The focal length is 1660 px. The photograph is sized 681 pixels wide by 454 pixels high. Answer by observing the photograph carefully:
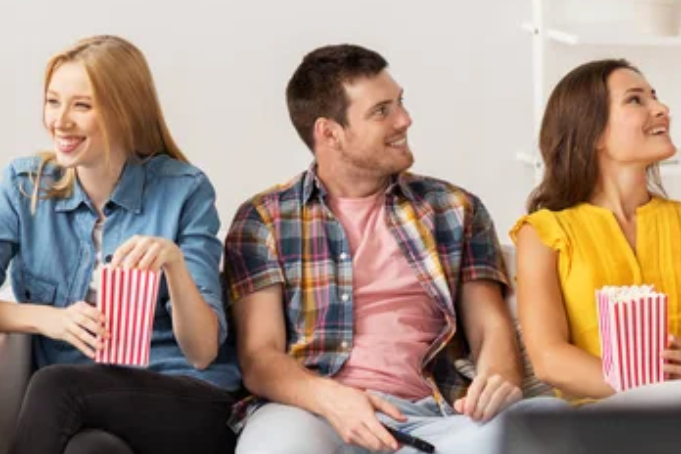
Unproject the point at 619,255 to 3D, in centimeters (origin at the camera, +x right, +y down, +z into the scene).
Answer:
(49, 5, 293)

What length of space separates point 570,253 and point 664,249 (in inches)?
6.9

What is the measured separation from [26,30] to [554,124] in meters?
2.10

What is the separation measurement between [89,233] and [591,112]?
92cm

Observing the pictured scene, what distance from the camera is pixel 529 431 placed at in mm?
440

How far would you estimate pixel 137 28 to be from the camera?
4.68m

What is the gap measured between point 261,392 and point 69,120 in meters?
0.58

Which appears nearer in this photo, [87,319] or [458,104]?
[87,319]

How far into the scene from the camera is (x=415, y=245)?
2.99 meters

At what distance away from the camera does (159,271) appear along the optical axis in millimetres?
2621

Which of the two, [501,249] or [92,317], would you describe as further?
[501,249]

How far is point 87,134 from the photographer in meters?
2.88

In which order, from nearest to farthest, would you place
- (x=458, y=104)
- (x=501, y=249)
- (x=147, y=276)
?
1. (x=147, y=276)
2. (x=501, y=249)
3. (x=458, y=104)

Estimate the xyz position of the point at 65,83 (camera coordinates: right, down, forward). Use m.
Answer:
(-0.48, -0.25, 2.89)

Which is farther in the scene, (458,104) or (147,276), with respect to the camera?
(458,104)

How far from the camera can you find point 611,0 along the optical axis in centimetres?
496

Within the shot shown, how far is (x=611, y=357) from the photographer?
264cm

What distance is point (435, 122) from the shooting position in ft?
16.0

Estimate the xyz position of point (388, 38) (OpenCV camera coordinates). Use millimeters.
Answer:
(139, -548, 4804)

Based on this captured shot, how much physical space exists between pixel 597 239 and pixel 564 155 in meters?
0.17

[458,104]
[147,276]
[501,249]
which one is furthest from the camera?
[458,104]

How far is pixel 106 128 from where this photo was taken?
9.54 feet

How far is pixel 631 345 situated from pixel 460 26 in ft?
7.76
